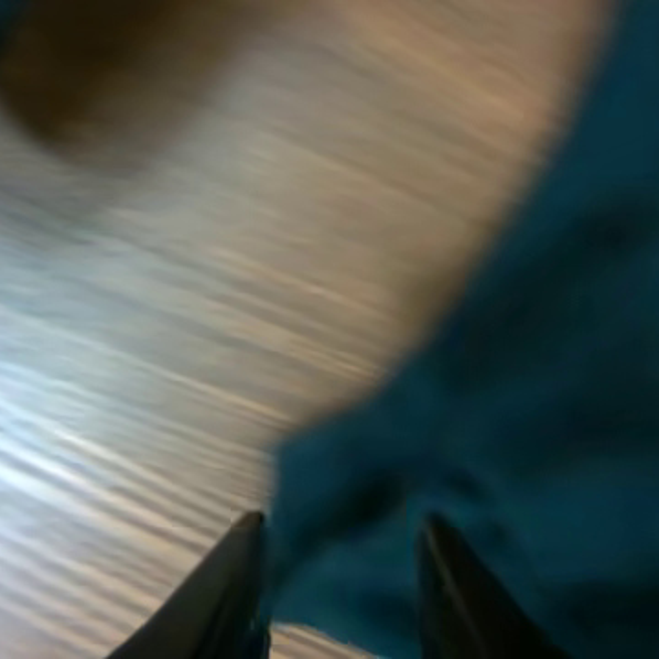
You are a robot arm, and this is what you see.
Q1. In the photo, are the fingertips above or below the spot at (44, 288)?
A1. below

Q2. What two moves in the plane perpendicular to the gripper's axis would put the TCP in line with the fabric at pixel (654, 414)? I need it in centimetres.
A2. right by 8.9 centimeters; down by 2.4 centimeters

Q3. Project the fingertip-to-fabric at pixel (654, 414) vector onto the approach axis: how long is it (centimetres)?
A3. around 7.2 centimeters

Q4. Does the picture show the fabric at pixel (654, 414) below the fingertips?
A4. no

